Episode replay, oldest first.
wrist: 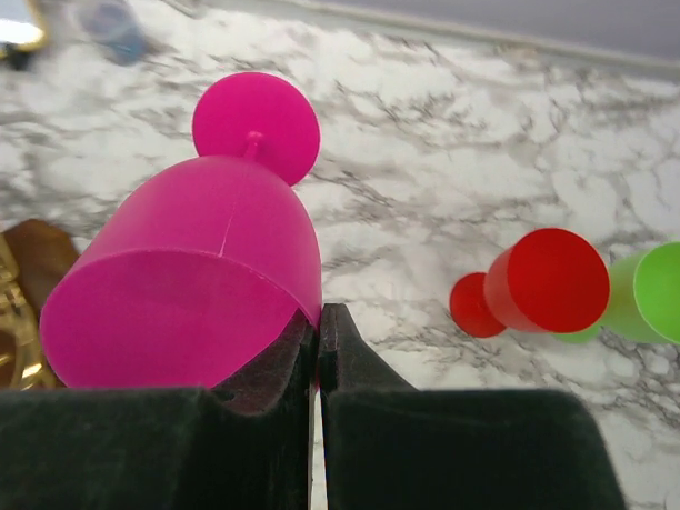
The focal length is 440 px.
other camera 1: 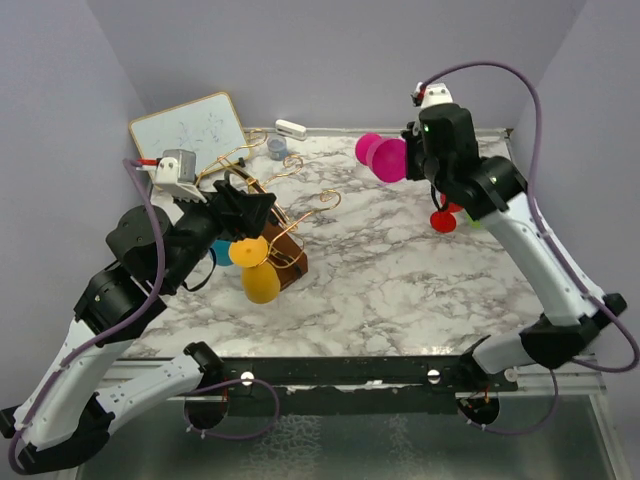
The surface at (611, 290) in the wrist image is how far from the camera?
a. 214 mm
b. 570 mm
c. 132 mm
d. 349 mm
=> d. 349 mm
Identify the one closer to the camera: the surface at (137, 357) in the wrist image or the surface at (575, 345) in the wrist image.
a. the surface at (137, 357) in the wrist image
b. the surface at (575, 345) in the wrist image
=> a. the surface at (137, 357) in the wrist image
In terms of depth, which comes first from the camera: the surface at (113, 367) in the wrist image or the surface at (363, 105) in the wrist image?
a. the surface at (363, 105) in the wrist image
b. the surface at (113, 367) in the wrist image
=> b. the surface at (113, 367) in the wrist image
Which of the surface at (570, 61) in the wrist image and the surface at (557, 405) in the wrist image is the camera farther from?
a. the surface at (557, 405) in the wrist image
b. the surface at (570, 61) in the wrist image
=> b. the surface at (570, 61) in the wrist image
